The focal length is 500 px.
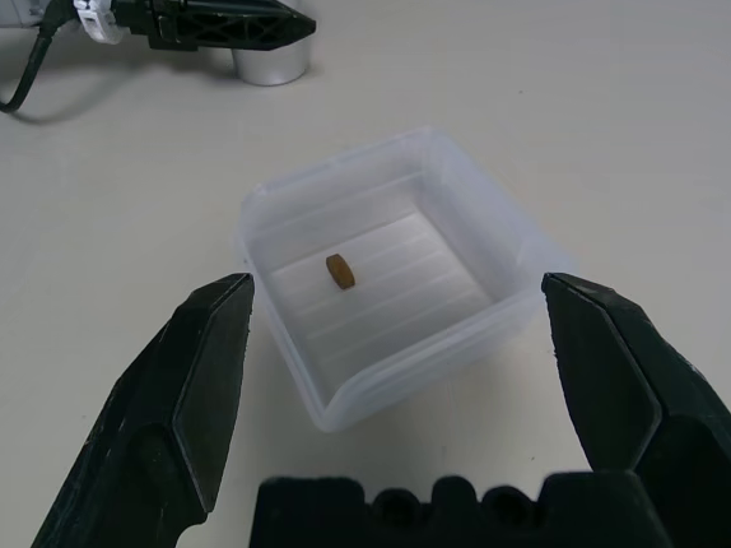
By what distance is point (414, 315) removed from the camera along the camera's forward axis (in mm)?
207

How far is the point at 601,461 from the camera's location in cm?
9.3

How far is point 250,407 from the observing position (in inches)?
7.36

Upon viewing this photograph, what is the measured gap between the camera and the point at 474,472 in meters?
0.169

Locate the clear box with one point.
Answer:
(378, 390)

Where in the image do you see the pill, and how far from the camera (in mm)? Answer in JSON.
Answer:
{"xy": [340, 272], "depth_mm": 214}

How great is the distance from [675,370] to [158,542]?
87 mm

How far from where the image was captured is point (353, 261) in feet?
0.736

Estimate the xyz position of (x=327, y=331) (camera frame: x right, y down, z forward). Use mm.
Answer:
(-15, 23, 203)

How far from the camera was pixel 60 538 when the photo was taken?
63 millimetres

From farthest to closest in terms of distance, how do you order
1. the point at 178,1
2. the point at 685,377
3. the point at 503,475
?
1. the point at 178,1
2. the point at 503,475
3. the point at 685,377

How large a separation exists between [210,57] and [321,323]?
8.92 inches

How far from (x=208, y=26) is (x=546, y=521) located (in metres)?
0.293

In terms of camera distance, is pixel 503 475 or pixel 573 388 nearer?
pixel 573 388

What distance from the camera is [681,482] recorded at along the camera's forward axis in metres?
0.077

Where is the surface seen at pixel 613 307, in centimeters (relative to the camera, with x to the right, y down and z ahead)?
(4.8, 0.7, 9.9)

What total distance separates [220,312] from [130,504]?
1.60 inches

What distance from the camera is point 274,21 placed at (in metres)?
0.272
